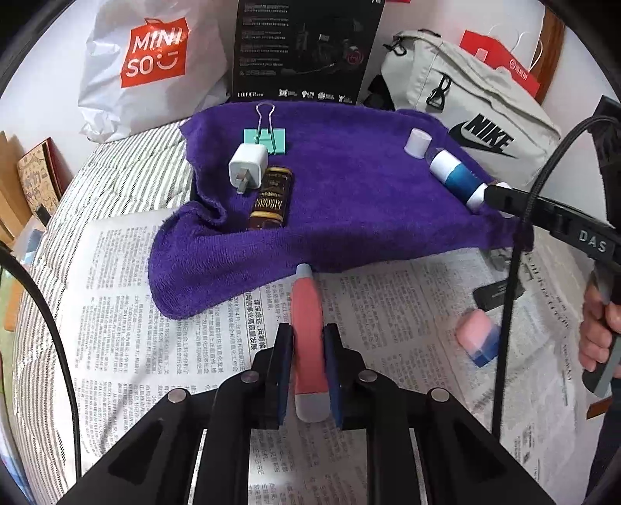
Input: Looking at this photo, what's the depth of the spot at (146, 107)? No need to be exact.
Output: 20 centimeters
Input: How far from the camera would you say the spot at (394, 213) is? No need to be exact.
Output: 19 centimeters
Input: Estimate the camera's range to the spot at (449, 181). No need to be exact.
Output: 22 centimeters
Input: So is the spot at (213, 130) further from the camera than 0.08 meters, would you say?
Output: yep
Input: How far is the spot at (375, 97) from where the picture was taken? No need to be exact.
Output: 35 centimeters
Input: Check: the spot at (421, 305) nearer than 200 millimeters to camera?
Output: yep
